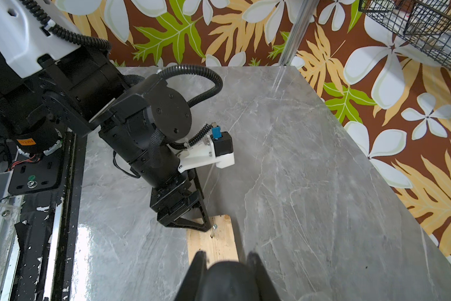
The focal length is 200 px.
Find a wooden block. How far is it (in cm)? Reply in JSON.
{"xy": [220, 247], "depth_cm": 32.1}
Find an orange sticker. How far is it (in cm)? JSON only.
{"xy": [26, 142], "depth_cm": 35.0}
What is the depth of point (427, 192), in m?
0.467
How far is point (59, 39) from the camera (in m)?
0.199
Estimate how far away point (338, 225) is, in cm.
42.7
